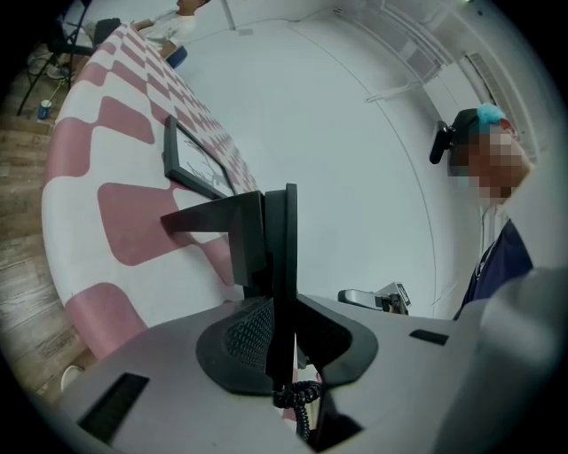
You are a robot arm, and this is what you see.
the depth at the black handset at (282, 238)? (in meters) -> Close to 0.091 m.
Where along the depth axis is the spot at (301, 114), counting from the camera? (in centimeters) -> I'd say 88.4 cm.
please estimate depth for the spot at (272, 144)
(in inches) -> It's 36.5 in away.
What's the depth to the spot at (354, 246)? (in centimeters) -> Approximately 100.0 cm.
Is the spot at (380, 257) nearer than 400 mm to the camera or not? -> No
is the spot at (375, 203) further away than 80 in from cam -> No
